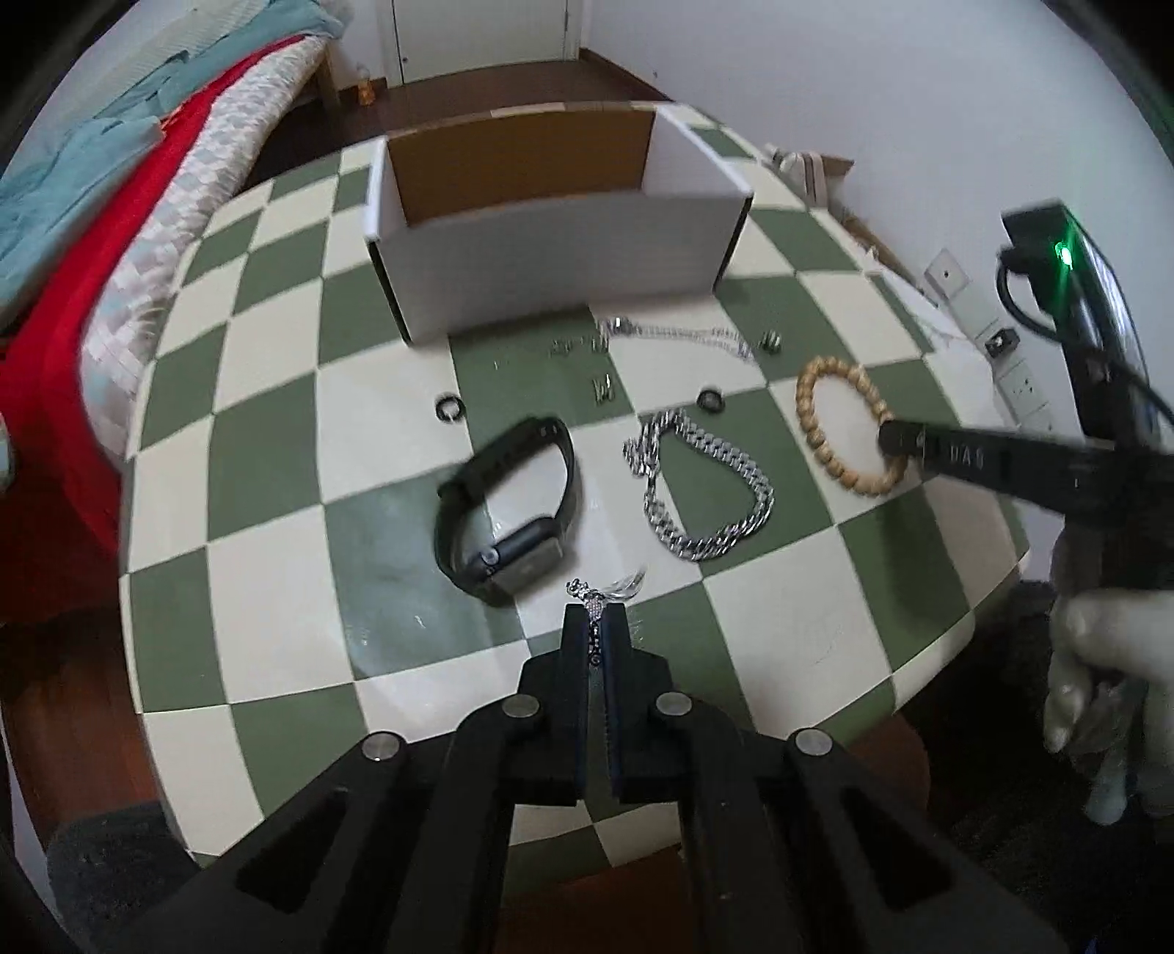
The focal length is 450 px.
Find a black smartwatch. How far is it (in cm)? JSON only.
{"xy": [515, 561], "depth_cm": 14.6}
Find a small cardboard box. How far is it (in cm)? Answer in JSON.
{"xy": [523, 213], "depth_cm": 15.6}
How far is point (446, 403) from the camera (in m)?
0.20
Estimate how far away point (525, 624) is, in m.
0.17
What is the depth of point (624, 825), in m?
0.14
